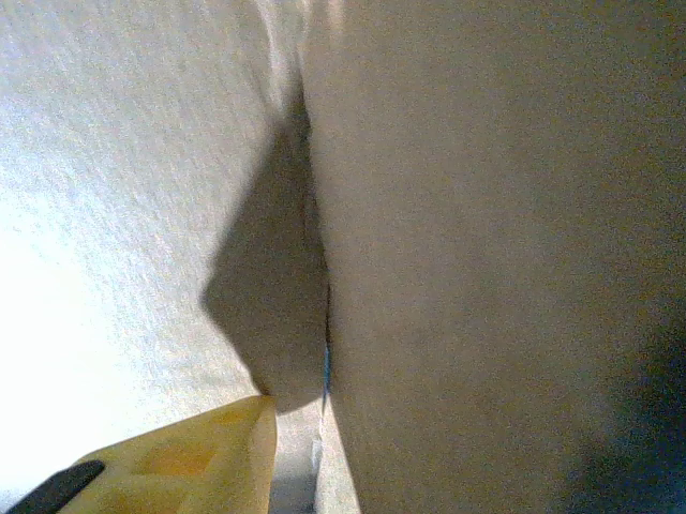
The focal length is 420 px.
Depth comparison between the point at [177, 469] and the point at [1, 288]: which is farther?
the point at [1, 288]
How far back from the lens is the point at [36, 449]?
4.4 in
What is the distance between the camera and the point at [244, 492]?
2.7 in
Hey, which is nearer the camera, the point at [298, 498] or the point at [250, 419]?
the point at [250, 419]
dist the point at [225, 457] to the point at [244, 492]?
0.4 in
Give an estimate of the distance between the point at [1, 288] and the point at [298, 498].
3.9 in
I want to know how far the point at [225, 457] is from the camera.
2.6 in
